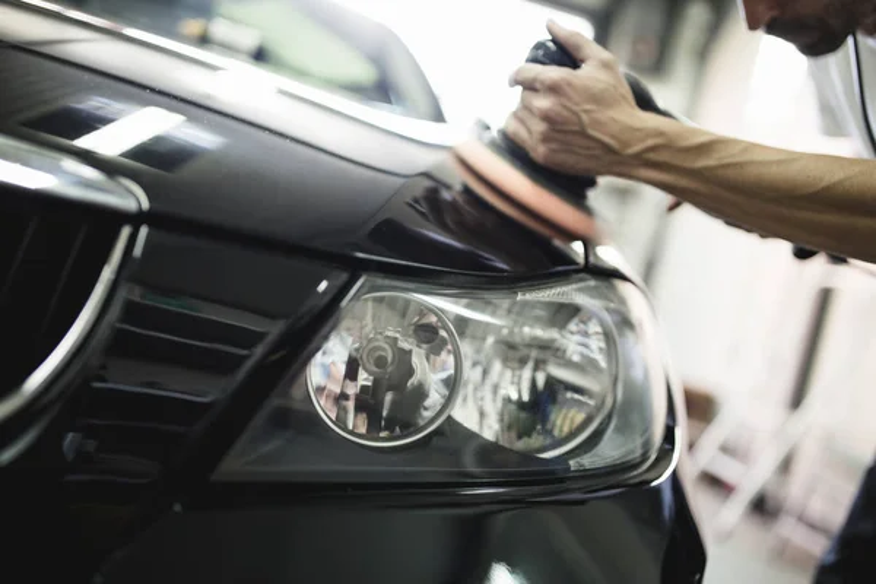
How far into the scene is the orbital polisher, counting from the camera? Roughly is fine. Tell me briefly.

That's 114 cm.

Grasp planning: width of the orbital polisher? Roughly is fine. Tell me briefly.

16 cm, roughly.

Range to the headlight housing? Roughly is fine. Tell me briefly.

It's roughly 93 cm from the lens.

